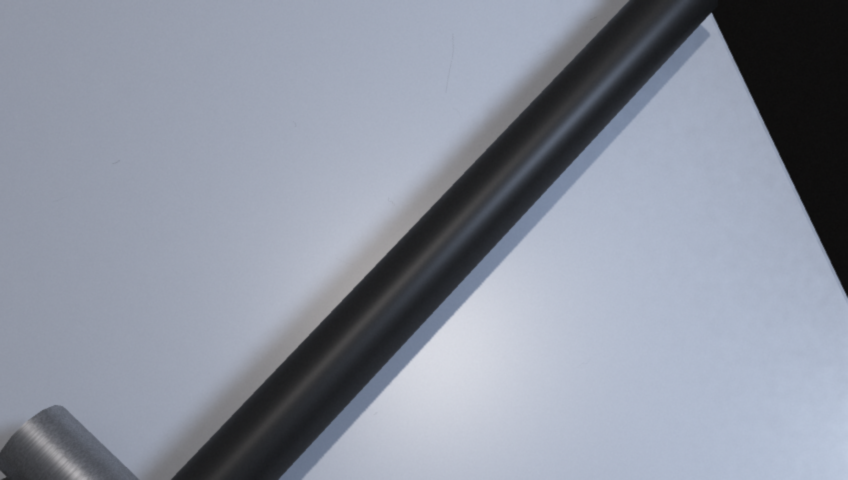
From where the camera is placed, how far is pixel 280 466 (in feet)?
1.282

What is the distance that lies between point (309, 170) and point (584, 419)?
12.9 centimetres

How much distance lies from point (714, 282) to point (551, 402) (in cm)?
7.1

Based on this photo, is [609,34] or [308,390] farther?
[609,34]

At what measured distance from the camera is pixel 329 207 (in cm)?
44.3

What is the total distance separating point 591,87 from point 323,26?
0.345ft

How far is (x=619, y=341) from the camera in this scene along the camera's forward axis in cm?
42.7

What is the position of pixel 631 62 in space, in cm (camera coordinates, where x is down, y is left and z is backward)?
(-6.1, -7.1, -43.4)

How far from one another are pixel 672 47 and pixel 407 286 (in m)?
0.130

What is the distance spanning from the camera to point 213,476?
1.256ft

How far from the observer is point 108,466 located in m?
0.387

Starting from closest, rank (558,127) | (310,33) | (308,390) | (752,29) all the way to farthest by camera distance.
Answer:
(308,390) < (558,127) < (310,33) < (752,29)

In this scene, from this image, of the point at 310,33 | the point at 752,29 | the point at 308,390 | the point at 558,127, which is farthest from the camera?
the point at 752,29

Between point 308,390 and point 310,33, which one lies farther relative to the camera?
point 310,33

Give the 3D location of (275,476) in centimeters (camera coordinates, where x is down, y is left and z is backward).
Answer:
(7.3, 4.6, -39.2)

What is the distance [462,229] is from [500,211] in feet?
0.048

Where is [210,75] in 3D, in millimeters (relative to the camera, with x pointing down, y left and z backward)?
(-60, 78, -460)

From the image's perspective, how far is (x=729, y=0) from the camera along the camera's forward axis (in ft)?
2.460

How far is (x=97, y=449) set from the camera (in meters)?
0.391

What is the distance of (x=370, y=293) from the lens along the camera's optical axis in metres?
0.404

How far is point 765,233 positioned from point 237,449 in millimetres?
196

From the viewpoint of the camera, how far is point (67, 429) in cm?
39.1
